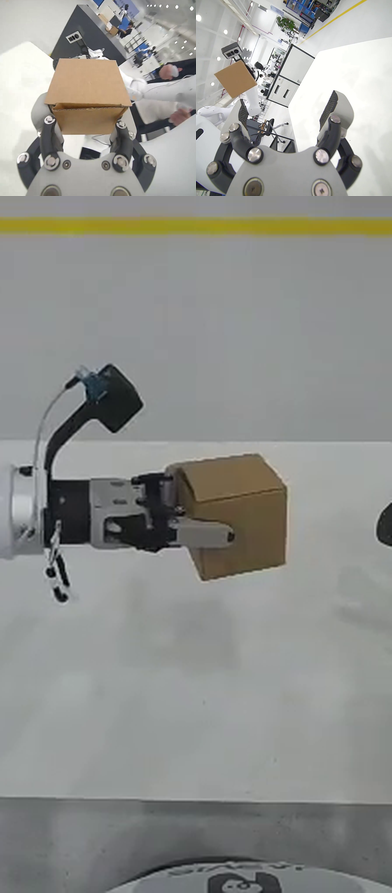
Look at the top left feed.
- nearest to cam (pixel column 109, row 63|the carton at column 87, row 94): carton at column 87, row 94
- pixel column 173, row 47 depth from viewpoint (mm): 5164
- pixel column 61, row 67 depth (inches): 5
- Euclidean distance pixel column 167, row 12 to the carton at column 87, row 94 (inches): 316
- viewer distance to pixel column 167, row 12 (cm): 517
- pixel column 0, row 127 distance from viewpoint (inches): 11
